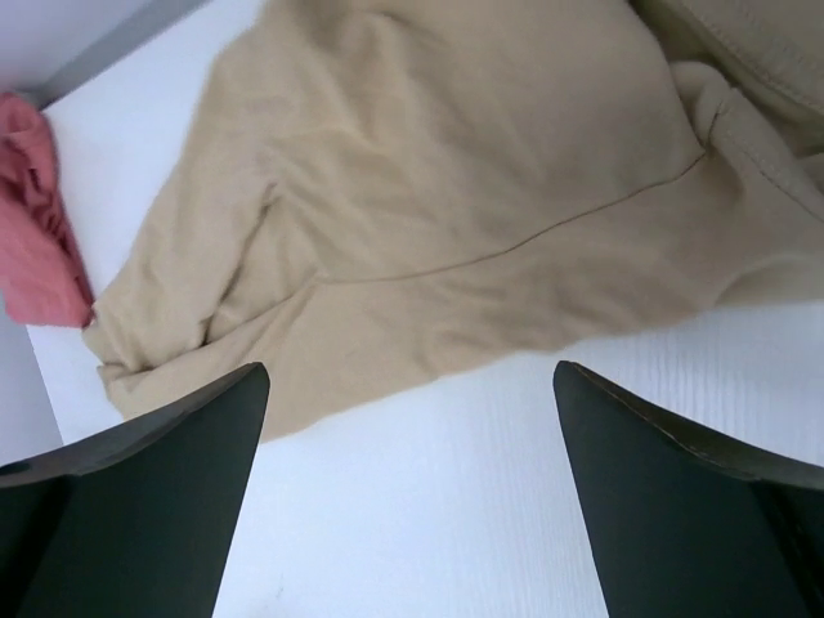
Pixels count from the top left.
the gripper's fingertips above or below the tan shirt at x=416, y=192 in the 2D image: Below.
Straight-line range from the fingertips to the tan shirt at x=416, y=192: 159 mm.
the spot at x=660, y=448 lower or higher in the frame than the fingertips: Lower.
